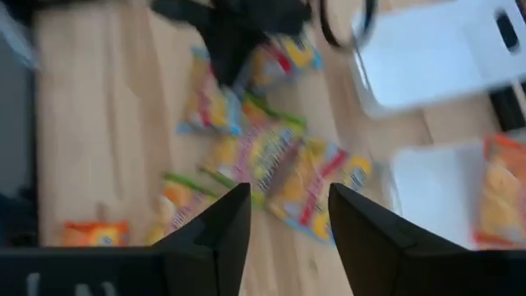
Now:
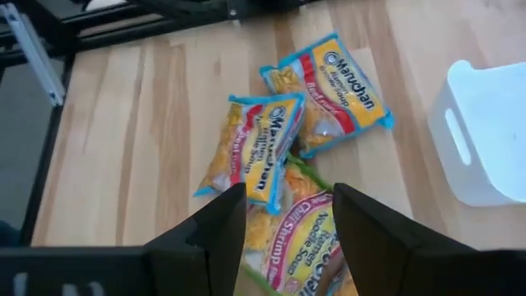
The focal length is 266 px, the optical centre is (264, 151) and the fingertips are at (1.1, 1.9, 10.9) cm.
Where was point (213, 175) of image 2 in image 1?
[187, 114]
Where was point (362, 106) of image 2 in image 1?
[297, 50]
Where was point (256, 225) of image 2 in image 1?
[222, 146]
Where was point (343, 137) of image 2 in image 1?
[285, 77]
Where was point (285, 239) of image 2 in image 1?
[245, 152]
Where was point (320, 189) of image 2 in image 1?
[268, 115]
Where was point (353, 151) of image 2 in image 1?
[293, 87]
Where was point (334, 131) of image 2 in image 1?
[277, 72]
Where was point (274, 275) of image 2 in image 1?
[239, 177]
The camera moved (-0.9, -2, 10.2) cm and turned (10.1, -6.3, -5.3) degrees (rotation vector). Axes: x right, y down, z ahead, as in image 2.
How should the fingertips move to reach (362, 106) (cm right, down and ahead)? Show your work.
Same point in image 1: (297, 50)
Lens distortion: small
Without the rotation = (297, 50) rotated by (-10.1, 6.3, 5.3) degrees = (332, 104)
Parallax in x = 332 − 362 = -30 px
Pixels from centre = 332 − 264 = 68 px
Depth = (focal length × move right − pixels from centre × move ahead) / parallax = (266 × (-0.9) − 68 × 10.2) / (-30) = (-239.4 − 693.6) / (-30) = -933 / (-30) = 31.1 cm
Right of the camera ≈ 11.6 cm
Down from the camera ≈ -5.2 cm
Offset = (right, down, depth) − fingertips = (11.6, -5.2, 31.1) − (1.1, 1.9, 10.9) = (10.5, -7.1, 20.2) cm
Between the fingers? no
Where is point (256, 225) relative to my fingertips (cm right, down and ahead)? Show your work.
Same point in image 1: (222, 146)
Lens distortion: small
Without the rotation = (222, 146) rotated by (-10.1, 6.3, 5.3) degrees = (250, 190)
Parallax in y = 190 − 225 = -35 px
Pixels from centre = 190 − 151 = 39 px
Depth = (focal length × move down − pixels from centre × move ahead) / parallax = (266 × (-2) − 39 × 10.2) / (-35) = (-532 − 397.8) / (-35) = -929.8 / (-35) = 26.6 cm
Right of the camera = (x − centre x) × depth / focal length = (256 − 264) × 26.6 / 266 = -0.8 cm
Down from the camera = (y − centre y) × depth / focal length = (225 − 151) × 26.6 / 266 = 7.4 cm
Offset = (right, down, depth) − fingertips = (-0.8, 7.4, 26.6) − (1.1, 1.9, 10.9) = (-1.9, 5.5, 15.7) cm
Between the fingers? no
